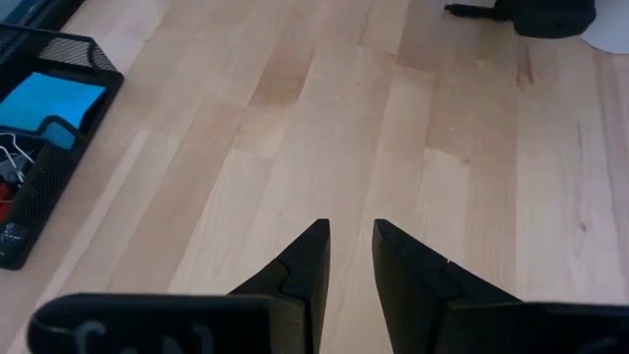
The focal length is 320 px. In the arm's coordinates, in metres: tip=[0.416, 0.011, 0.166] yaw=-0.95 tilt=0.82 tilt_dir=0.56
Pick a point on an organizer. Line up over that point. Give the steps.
Organizer: pixel (62, 55)
Where the gripper would land: (316, 298)
Gap right in the picture ≈ -0.258 m
Gap up in the picture ≈ 0.222 m
Picture right, in the arm's axes = (cos(yaw), sin(yaw)) = (cos(-0.95), sin(-0.95)) = (0.582, -0.813)
Picture up, in the arm's axes = (-sin(yaw), cos(yaw)) = (0.813, 0.582)
Move = gap right × picture right + gap up × picture up = -0.258 × (0.582, -0.813) + 0.222 × (0.813, 0.582) = (0.030, 0.339) m
Goal = tip + move = (0.416, 0.011) + (0.030, 0.339) = (0.446, 0.350) m
Distance to move = √(0.030² + 0.339²) = 0.340 m
Lined up already (within 0.02 m)? 0.340 ≥ 0.02, so no
